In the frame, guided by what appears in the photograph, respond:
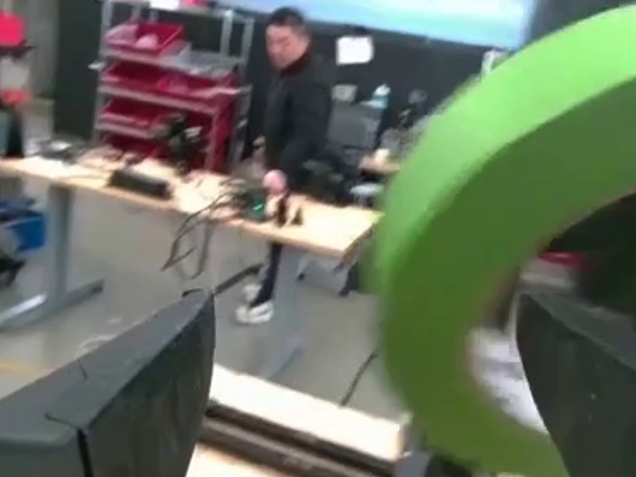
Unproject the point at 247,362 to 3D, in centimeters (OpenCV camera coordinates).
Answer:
(-33.5, 59.1, 266.5)

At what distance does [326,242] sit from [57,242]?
63.95 inches

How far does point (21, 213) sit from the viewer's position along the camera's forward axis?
3.524 metres

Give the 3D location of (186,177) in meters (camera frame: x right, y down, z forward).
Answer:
(-0.645, -0.299, 2.710)

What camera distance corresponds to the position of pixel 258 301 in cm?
312.7

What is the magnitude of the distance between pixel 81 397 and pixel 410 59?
5.295 m

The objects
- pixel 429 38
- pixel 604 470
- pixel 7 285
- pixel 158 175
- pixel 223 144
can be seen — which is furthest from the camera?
pixel 223 144

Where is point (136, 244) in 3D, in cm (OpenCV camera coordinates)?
(-131.1, 4.1, 401.1)

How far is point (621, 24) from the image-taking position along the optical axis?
8.7 cm

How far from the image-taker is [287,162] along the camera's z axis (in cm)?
263.8

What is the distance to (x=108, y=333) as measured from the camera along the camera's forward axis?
2791 millimetres

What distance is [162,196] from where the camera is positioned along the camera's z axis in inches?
91.18

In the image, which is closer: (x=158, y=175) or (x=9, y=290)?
(x=158, y=175)

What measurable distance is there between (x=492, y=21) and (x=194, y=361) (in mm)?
5311

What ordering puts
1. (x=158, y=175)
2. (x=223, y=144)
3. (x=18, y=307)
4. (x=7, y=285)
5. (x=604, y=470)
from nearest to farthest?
(x=604, y=470) → (x=158, y=175) → (x=18, y=307) → (x=7, y=285) → (x=223, y=144)

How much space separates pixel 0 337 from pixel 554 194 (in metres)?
2.955

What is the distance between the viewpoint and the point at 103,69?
17.321 feet

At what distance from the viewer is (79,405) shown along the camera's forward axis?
0.063 m

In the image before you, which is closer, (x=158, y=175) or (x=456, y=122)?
(x=456, y=122)

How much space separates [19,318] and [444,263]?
3.083 metres

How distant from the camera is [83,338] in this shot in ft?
8.846

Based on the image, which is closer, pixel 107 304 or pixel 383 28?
pixel 107 304

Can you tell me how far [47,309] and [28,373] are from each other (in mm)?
616
